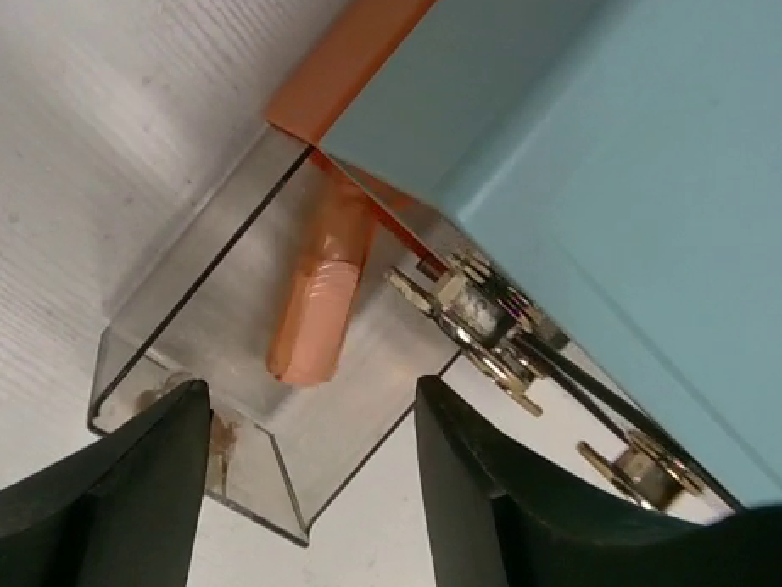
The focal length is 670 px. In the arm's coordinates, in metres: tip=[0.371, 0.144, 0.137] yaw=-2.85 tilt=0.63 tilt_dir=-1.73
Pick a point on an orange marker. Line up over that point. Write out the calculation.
Orange marker: at (319, 301)
Going straight down, the gripper lands at: (233, 271)
Gap right in the image ≈ 0.027 m
Gap up in the image ≈ -0.009 m
Image right, in the arm's axes = (cos(yaw), sin(yaw)) = (cos(-2.85), sin(-2.85)) = (-0.958, -0.287)
Image up, in the arm's axes = (-sin(yaw), cos(yaw)) = (0.287, -0.958)
Move = gap right × image right + gap up × image up = 0.027 × (-0.958, -0.287) + (-0.009) × (0.287, -0.958) = (-0.028, 0.001) m
Target = tip + move = (0.371, 0.144) + (-0.028, 0.001) = (0.343, 0.145) m
Length of the move = √((-0.028)² + 0.001²) = 0.028 m
Lined up before moving (within 0.02 m)? 0.028 ≥ 0.02, so no
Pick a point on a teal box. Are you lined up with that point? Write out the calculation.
Teal box: at (638, 114)
Going straight down, the gripper lands at: (233, 271)
Gap right in the image ≈ 0.043 m
Gap up in the image ≈ 0.059 m
Image right, in the arm's axes = (cos(yaw), sin(yaw)) = (cos(-2.85), sin(-2.85)) = (-0.958, -0.287)
Image up, in the arm's axes = (-sin(yaw), cos(yaw)) = (0.287, -0.958)
Move = gap right × image right + gap up × image up = 0.043 × (-0.958, -0.287) + 0.059 × (0.287, -0.958) = (-0.024, -0.069) m
Target = tip + move = (0.371, 0.144) + (-0.024, -0.069) = (0.347, 0.075) m
Length of the move = √((-0.024)² + (-0.069)²) = 0.073 m
Lined up (within 0.02 m)? 0.073 ≥ 0.02, so no
